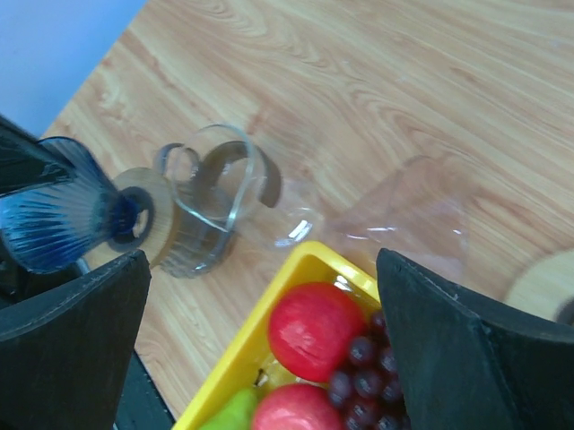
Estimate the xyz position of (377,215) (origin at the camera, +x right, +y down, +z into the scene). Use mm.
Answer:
(83, 0, 363)

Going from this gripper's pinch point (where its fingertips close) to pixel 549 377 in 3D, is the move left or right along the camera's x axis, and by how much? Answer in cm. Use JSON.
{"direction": "right", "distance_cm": 5.6}

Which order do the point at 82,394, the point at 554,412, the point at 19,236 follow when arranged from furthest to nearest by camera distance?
the point at 19,236, the point at 82,394, the point at 554,412

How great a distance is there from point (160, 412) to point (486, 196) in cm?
38.1

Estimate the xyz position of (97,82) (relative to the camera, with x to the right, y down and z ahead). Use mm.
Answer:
(-297, -207, 582)

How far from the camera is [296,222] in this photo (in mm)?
393

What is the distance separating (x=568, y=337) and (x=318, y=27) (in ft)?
1.455

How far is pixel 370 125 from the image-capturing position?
0.388 m

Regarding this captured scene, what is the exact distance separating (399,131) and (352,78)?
0.082 metres

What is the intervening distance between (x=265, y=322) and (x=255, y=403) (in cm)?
7.3

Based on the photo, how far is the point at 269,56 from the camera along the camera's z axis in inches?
18.12

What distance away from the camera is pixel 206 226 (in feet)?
1.206

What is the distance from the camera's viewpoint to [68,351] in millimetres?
87

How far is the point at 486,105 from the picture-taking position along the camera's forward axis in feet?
1.149

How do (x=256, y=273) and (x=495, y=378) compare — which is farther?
(x=256, y=273)

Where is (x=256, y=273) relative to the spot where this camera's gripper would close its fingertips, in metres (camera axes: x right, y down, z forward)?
(-0.016, 0.043, 0.248)

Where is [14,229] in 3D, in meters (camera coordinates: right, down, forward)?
(-0.192, 0.011, 0.259)

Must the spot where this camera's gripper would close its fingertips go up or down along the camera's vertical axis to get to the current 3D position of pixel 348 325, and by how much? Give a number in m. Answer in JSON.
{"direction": "down", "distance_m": 0.065}

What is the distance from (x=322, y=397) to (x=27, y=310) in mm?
250

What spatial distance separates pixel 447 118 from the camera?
1.183ft

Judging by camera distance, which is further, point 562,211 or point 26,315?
point 562,211

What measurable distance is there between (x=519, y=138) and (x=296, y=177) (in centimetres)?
20.1

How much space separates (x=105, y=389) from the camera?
10.7cm

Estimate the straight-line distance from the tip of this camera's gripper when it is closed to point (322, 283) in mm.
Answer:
177

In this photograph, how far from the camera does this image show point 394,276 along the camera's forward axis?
131 mm

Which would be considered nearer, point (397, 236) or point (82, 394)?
point (82, 394)

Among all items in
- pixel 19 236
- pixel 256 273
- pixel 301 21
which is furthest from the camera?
pixel 301 21
